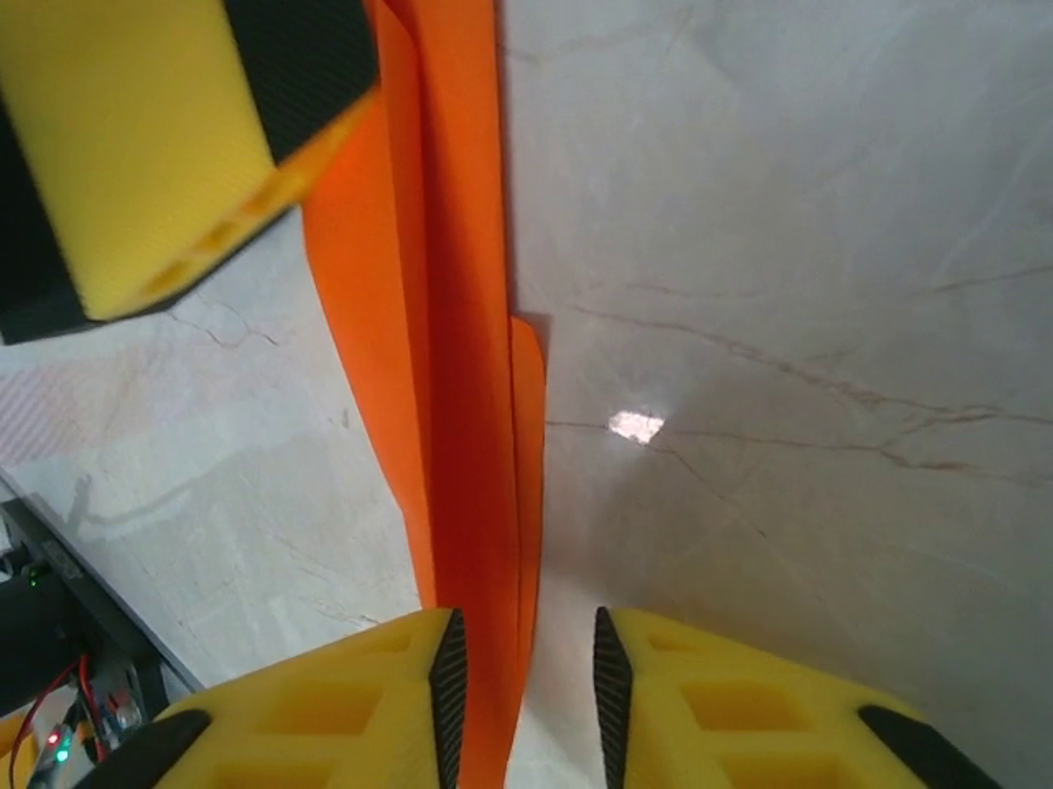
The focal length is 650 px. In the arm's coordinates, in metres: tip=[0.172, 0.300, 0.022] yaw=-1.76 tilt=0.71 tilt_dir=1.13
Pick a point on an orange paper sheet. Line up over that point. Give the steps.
Orange paper sheet: at (403, 217)
Where the gripper would land: (582, 598)
Gap right in the picture ≈ -0.028 m
Gap up in the picture ≈ 0.059 m
Picture right, in the arm's axes = (cos(yaw), sin(yaw)) = (cos(-1.76), sin(-1.76)) = (-0.188, -0.982)
Picture up, in the arm's axes = (-sin(yaw), cos(yaw)) = (0.982, -0.188)
Move = gap right × picture right + gap up × picture up = -0.028 × (-0.188, -0.982) + 0.059 × (0.982, -0.188) = (0.063, 0.016) m
Target = tip + move = (0.172, 0.300) + (0.063, 0.016) = (0.235, 0.316) m
Length of the move = √(0.063² + 0.016²) = 0.065 m
Lined up before moving (within 0.02 m)? 0.065 ≥ 0.02, so no
